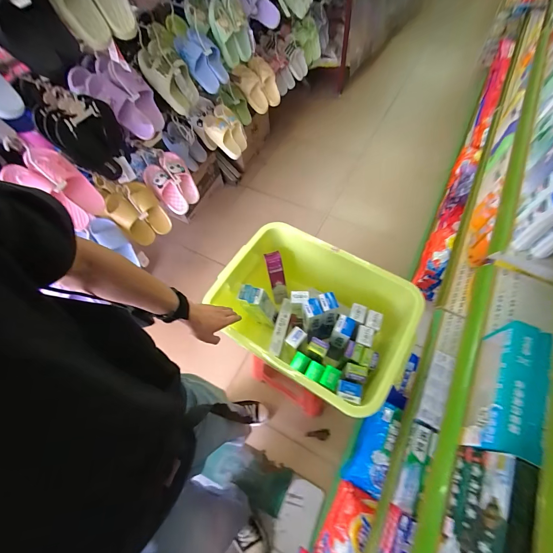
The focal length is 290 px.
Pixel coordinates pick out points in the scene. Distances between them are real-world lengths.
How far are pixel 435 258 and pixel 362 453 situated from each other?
2.639ft

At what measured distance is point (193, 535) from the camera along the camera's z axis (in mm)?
556

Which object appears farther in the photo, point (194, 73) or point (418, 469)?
point (194, 73)

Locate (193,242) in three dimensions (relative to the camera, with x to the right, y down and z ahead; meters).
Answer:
(-0.497, -0.202, 1.733)

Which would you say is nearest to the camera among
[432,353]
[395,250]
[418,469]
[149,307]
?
[149,307]

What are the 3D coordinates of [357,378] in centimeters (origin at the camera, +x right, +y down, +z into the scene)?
(20.1, 25.4, 72.4)

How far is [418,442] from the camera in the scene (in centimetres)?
72.6

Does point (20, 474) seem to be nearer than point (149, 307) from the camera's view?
Yes

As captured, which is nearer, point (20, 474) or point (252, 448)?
point (20, 474)

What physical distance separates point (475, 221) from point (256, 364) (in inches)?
40.64

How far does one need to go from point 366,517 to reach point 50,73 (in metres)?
1.51

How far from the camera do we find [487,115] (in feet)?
5.93

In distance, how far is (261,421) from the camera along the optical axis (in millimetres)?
1239

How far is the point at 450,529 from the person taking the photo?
0.44m

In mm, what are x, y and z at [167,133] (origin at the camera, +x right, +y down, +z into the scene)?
(-500, -654, 1325)

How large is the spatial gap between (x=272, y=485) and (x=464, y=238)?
120.9cm

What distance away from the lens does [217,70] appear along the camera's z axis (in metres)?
1.27

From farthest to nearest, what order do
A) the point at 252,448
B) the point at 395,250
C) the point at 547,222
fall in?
1. the point at 395,250
2. the point at 252,448
3. the point at 547,222

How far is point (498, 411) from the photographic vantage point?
1.487 ft

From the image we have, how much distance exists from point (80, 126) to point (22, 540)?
100.6 cm

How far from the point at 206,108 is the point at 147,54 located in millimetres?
460

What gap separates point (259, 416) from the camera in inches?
49.16

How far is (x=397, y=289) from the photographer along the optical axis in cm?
78.5
